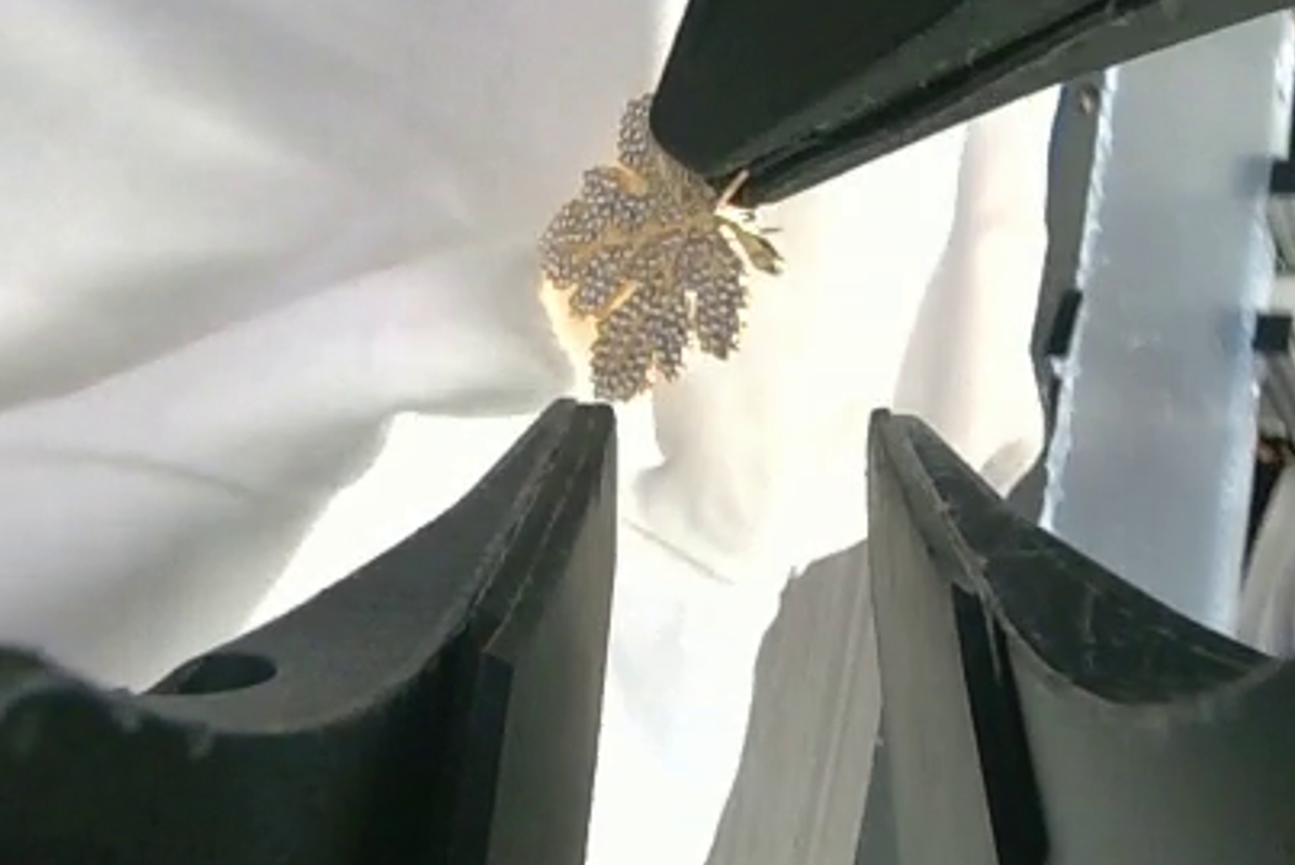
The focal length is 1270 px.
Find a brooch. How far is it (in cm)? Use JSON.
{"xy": [653, 281], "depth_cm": 15.8}
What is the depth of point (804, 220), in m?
0.30
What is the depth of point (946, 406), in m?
0.36
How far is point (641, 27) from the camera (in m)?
0.23
